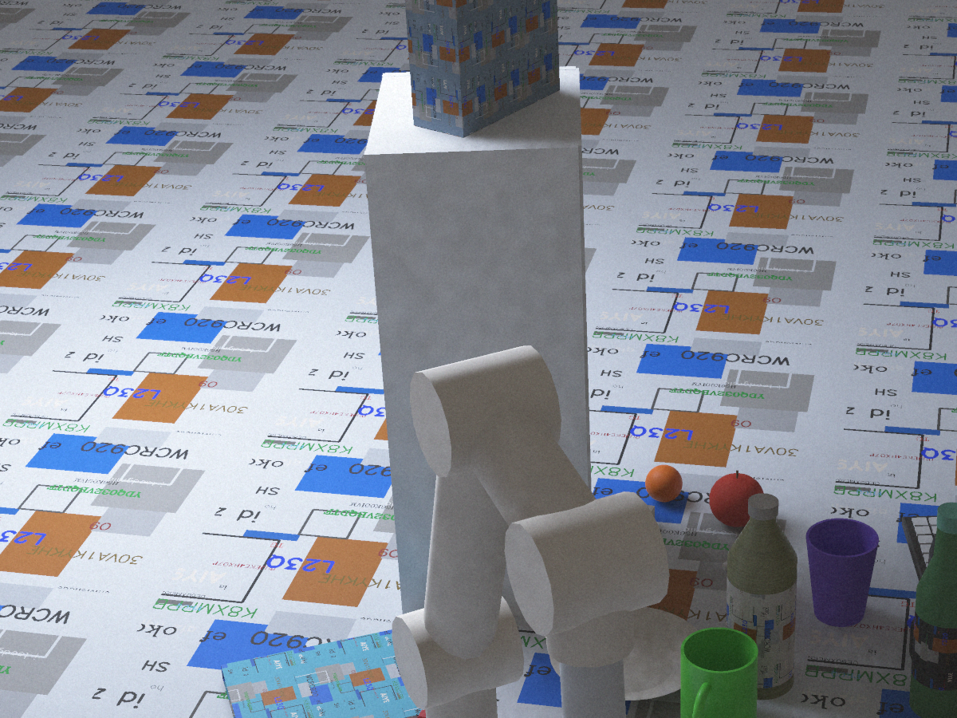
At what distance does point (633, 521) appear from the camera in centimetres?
143.5

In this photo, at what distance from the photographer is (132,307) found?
289.6cm

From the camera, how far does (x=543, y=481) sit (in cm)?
146.9

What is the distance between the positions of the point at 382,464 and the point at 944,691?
0.81 meters

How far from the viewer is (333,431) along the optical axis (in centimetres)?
253.1

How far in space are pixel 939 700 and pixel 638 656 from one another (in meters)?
0.32

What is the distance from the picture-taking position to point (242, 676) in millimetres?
2041

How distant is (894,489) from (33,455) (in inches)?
42.95

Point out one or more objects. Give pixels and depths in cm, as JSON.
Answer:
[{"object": "bottle", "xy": [765, 594], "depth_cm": 193.0}, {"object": "cup", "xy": [840, 569], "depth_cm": 205.0}]

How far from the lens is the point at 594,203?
315.7cm

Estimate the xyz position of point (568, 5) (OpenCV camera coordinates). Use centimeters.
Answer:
(19.0, -74.7, 410.4)

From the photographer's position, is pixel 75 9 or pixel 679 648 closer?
pixel 679 648

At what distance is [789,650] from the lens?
1.98m

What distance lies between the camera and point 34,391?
2674mm

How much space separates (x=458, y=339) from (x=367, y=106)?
169.9 cm

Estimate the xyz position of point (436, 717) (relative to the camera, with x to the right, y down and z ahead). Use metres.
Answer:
(-0.039, 0.330, 1.787)

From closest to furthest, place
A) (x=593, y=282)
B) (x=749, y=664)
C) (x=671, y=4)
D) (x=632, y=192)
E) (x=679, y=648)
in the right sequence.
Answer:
1. (x=749, y=664)
2. (x=679, y=648)
3. (x=593, y=282)
4. (x=632, y=192)
5. (x=671, y=4)

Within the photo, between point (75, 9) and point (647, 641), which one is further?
point (75, 9)
